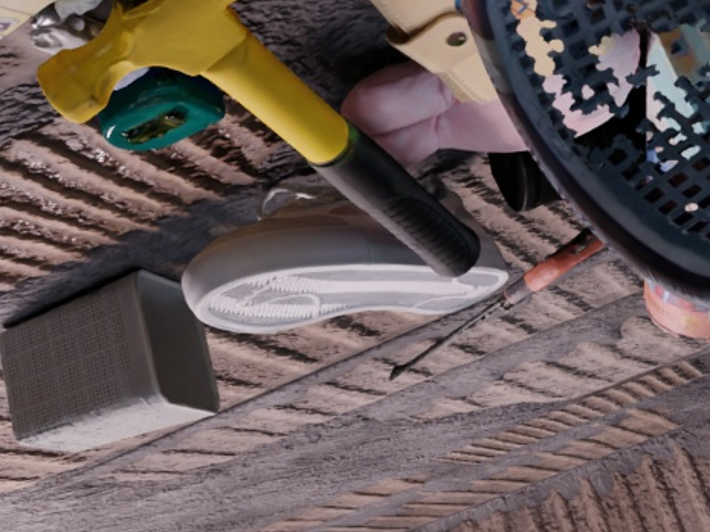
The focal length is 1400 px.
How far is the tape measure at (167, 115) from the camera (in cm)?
67.3
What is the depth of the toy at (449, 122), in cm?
73.6
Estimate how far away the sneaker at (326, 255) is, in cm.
81.8
